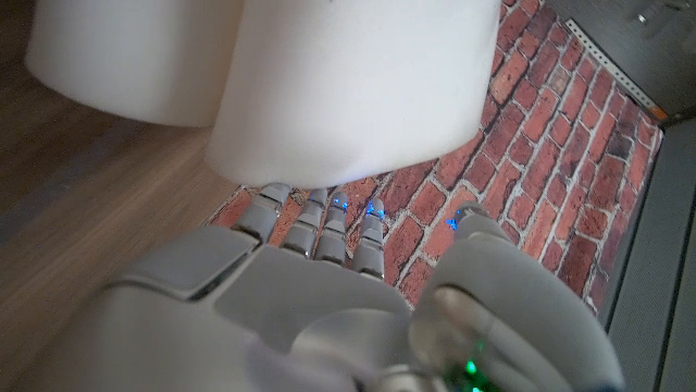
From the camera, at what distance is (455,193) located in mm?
541

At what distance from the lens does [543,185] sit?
0.60 m

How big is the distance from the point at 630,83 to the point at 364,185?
914mm

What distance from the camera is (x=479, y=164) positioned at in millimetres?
568

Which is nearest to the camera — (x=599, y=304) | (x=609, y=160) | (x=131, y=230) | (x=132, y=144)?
(x=132, y=144)

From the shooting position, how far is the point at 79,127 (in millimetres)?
153

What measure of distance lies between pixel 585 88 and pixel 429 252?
26.68 inches

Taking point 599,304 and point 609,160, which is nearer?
point 599,304

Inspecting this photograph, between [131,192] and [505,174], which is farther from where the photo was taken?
[505,174]

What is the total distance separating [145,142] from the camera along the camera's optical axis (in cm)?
19.9

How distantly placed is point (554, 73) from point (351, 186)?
672 millimetres

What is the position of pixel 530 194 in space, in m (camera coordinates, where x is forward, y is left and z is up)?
(0.587, -0.432, 0.023)

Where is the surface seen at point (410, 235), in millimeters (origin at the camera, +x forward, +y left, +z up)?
(501, -121, -60)

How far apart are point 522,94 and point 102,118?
0.81 m

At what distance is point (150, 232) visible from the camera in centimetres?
27.9

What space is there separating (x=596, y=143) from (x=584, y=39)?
312mm

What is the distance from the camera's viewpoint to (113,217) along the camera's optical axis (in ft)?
0.73

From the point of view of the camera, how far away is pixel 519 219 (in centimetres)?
56.7

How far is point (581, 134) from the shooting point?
660 millimetres

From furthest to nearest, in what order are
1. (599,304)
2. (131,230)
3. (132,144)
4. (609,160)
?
(609,160), (599,304), (131,230), (132,144)

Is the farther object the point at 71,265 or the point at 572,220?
the point at 572,220

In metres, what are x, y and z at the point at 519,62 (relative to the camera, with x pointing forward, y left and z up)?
(0.656, -0.453, 0.356)

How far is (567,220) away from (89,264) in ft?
2.84
